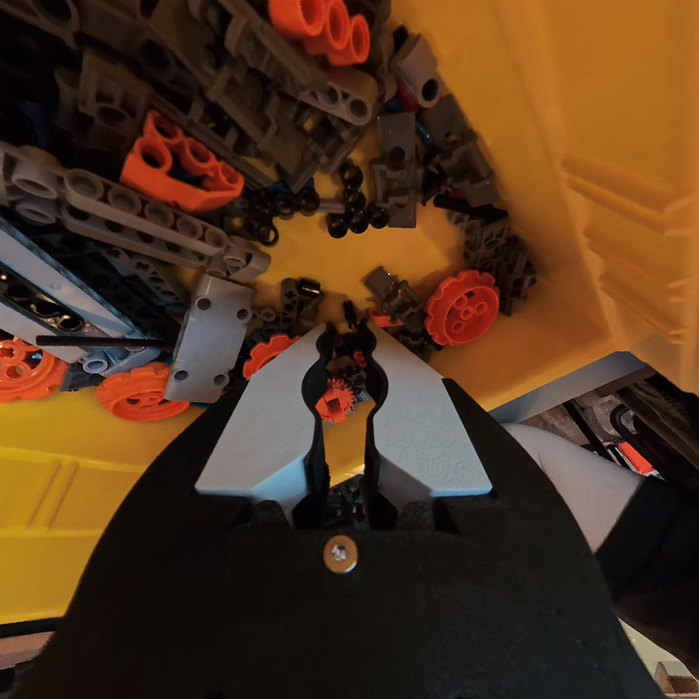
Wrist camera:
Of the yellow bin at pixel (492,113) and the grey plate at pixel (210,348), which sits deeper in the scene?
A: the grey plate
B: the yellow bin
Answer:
A
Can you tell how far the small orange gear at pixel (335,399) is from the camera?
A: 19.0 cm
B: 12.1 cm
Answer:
A
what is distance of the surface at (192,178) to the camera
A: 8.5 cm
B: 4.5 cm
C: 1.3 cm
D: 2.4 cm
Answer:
A
